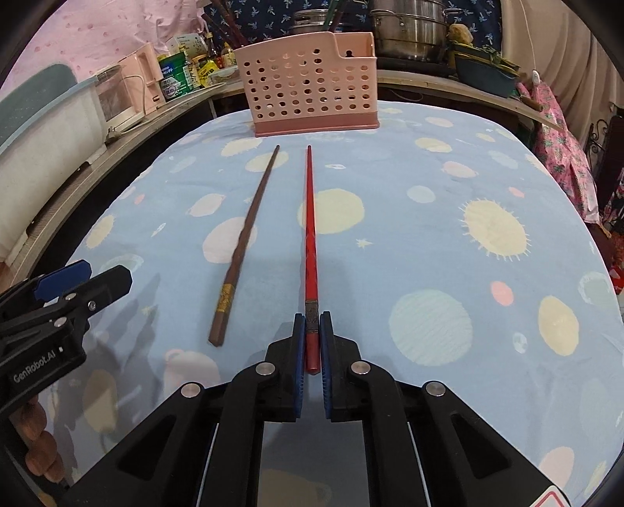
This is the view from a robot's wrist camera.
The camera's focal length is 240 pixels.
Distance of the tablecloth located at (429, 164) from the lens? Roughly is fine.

around 216 millimeters

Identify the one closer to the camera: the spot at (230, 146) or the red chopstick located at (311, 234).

the red chopstick located at (311, 234)

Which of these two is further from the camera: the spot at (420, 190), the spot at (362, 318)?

the spot at (420, 190)

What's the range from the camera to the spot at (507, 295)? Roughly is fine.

around 118 millimeters

